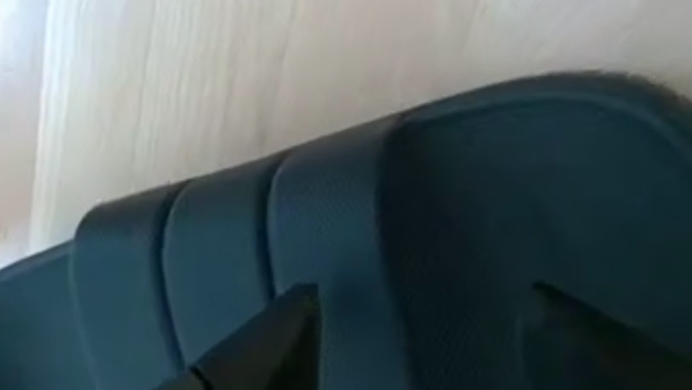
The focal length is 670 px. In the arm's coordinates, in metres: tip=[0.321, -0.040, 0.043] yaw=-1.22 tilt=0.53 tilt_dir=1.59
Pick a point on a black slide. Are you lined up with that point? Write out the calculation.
Black slide: at (561, 181)
Spot straight below the gripper: (422, 298)
Gap right in the picture ≈ 0.020 m
Gap up in the picture ≈ 0.020 m
Picture right, in the arm's axes = (cos(yaw), sin(yaw)) = (cos(-1.22), sin(-1.22)) = (0.344, -0.939)
Picture up, in the arm's axes = (-sin(yaw), cos(yaw)) = (0.939, 0.344)
Move = gap right × picture right + gap up × picture up = 0.020 × (0.344, -0.939) + 0.020 × (0.939, 0.344) = (0.026, -0.012) m
Target = tip + move = (0.321, -0.040) + (0.026, -0.012) = (0.347, -0.052) m
Length of the move = √(0.026² + (-0.012)²) = 0.029 m
Lined up (within 0.02 m)? 0.029 ≥ 0.02, so no
